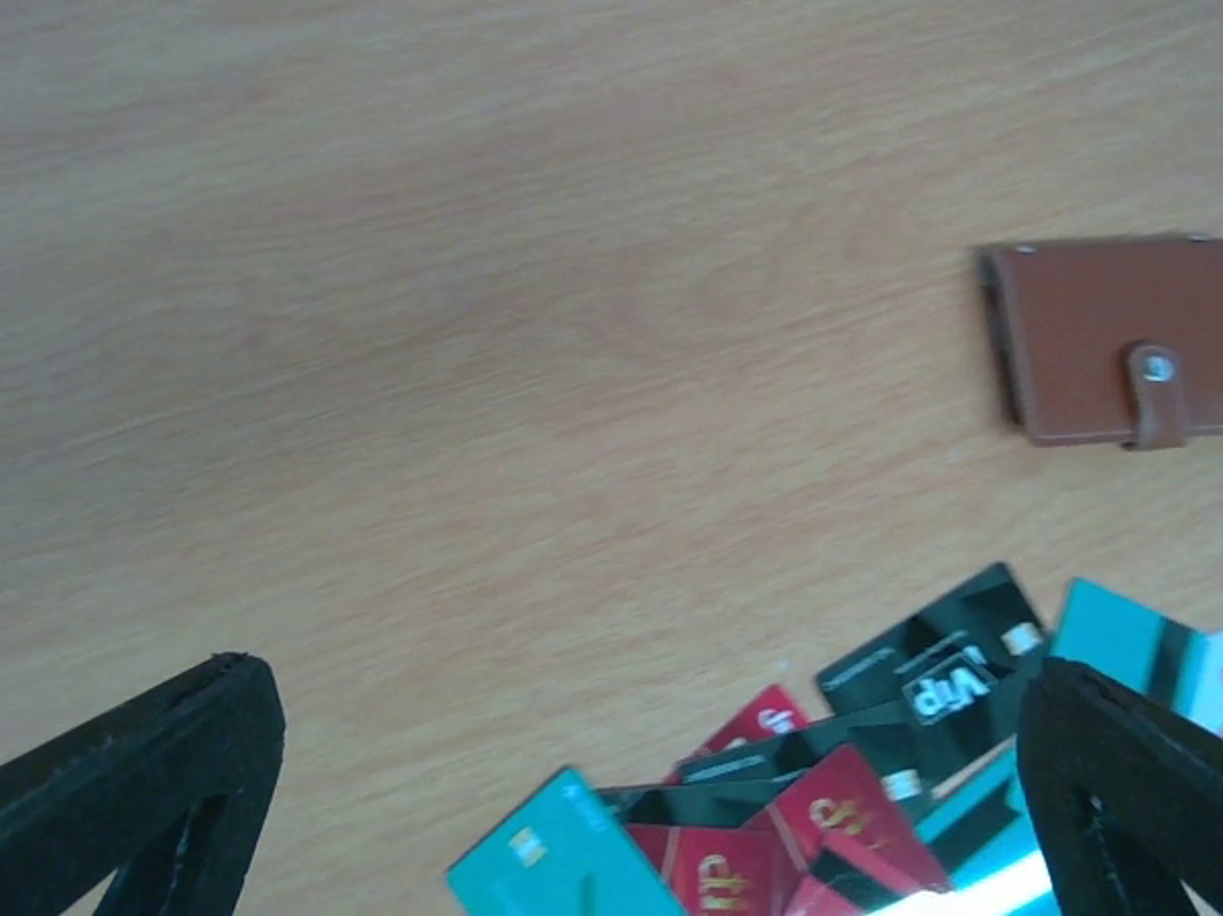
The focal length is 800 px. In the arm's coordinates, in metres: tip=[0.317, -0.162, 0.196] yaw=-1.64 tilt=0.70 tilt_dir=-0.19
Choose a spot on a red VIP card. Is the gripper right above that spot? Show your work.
Red VIP card: pixel (717, 870)
Where the gripper would land: (598, 644)
Offset right in the image ≈ 0.040 m
Offset up in the image ≈ -0.072 m
Image right, in the arm's axes = (cos(yaw), sin(yaw)) = (cos(-1.64), sin(-1.64)) = (-0.069, -0.998)
Image up, in the arm's axes = (-sin(yaw), cos(yaw)) = (0.998, -0.069)
Move = offset right × image right + offset up × image up = 0.040 × (-0.069, -0.998) + (-0.072) × (0.998, -0.069) = (-0.075, -0.035) m
Target = tip + move = (0.317, -0.162) + (-0.075, -0.035) = (0.242, -0.197) m
Distance to move = √((-0.075)² + (-0.035)²) = 0.083 m
Lined up (within 0.02 m)? 0.083 ≥ 0.02, so no
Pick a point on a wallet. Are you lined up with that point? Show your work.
Wallet: pixel (1132, 340)
Where the gripper would land: (598, 644)
Offset right in the image ≈ 0.197 m
Offset up in the image ≈ 0.112 m
Image right, in the arm's axes = (cos(yaw), sin(yaw)) = (cos(-1.64), sin(-1.64)) = (-0.069, -0.998)
Image up, in the arm's axes = (-sin(yaw), cos(yaw)) = (0.998, -0.069)
Move = offset right × image right + offset up × image up = 0.197 × (-0.069, -0.998) + 0.112 × (0.998, -0.069) = (0.098, -0.204) m
Target = tip + move = (0.317, -0.162) + (0.098, -0.204) = (0.415, -0.366) m
Distance to move = √(0.098² + (-0.204)²) = 0.226 m
Lined up (within 0.02 m)? 0.226 ≥ 0.02, so no
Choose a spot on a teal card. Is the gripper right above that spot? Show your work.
Teal card: pixel (558, 860)
Where the gripper would land: (598, 644)
Offset right in the image ≈ -0.012 m
Offset up in the image ≈ -0.070 m
Image right, in the arm's axes = (cos(yaw), sin(yaw)) = (cos(-1.64), sin(-1.64)) = (-0.069, -0.998)
Image up, in the arm's axes = (-sin(yaw), cos(yaw)) = (0.998, -0.069)
Move = offset right × image right + offset up × image up = -0.012 × (-0.069, -0.998) + (-0.070) × (0.998, -0.069) = (-0.069, 0.017) m
Target = tip + move = (0.317, -0.162) + (-0.069, 0.017) = (0.248, -0.145) m
Distance to move = √((-0.069)² + 0.017²) = 0.071 m
Lined up (within 0.02 m)? 0.071 ≥ 0.02, so no
